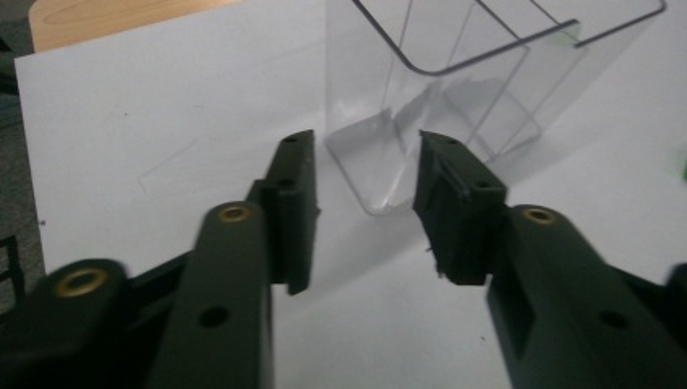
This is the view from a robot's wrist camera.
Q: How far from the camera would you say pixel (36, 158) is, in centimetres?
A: The depth is 18.5 centimetres.
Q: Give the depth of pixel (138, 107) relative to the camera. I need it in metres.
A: Depth: 0.204 metres.
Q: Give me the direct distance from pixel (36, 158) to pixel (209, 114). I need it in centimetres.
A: It comes to 9.2 centimetres.
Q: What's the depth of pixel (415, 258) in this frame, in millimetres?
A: I'd estimate 176 millimetres.
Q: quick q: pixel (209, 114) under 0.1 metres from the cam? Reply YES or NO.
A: NO
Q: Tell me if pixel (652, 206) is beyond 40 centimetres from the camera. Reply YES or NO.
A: NO
